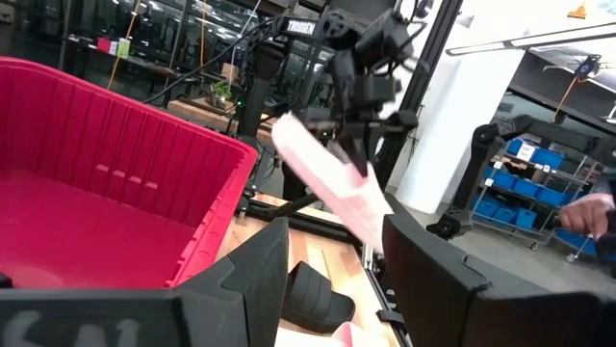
<question>How far is the pink slide at (347,191) from the end of the gripper fingers?
A) 19.6 cm B) 12.4 cm C) 30.9 cm D) 7.9 cm</question>
<answer>C</answer>
<question>How far does the black slide at (318,308) sit from the gripper fingertips?
A) 42.2 cm B) 68.9 cm</question>
<answer>A</answer>
